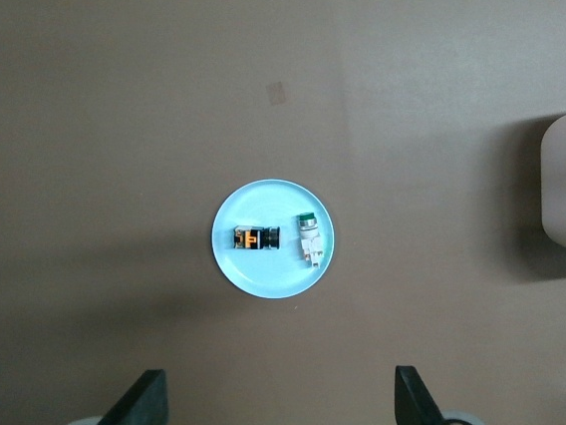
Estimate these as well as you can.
what's the side-to-side gap from the fingers to the light blue plate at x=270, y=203
Options: 0.05 m to the left | 0.05 m to the right
0.05 m to the left
Robot self-check: advance 0.8 m in gripper direction; still short of the light blue plate?
Options: Yes | No
No
Up or down, and how much, to bring the fingers in line with the light blue plate in the wrist camera picture?
Options: 0.06 m down | 0.06 m up
0.06 m up
